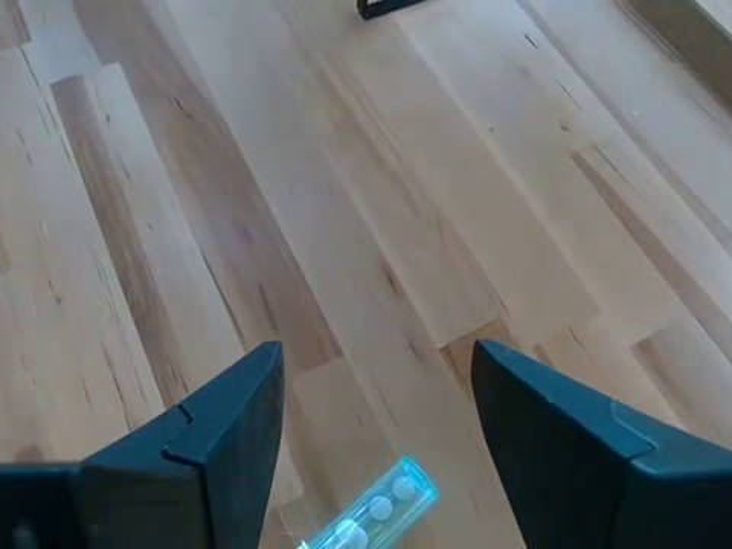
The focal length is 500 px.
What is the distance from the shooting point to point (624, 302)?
0.274 m

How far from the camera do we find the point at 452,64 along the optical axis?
0.328m

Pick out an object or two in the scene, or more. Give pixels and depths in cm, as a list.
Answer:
- bottle (366, 516): 21.5 cm

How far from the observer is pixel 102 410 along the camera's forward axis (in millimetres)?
225

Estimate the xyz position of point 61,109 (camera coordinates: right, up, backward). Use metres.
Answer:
(-0.184, 0.100, -0.287)

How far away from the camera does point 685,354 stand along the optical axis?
266 mm

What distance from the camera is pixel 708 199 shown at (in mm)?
306

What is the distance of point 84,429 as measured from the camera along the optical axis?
8.68 inches

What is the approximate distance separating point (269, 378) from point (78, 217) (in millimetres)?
231

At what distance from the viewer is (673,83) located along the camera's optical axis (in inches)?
13.36

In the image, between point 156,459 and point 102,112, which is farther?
point 102,112

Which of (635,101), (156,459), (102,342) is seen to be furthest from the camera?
(635,101)

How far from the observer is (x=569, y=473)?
0.236ft

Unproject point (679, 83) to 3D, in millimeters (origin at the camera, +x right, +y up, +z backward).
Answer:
(209, 128, -340)

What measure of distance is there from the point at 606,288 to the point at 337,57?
0.710 ft

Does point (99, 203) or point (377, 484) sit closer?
point (377, 484)

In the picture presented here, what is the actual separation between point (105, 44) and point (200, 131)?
0.313ft

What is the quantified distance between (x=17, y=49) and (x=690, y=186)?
427 millimetres
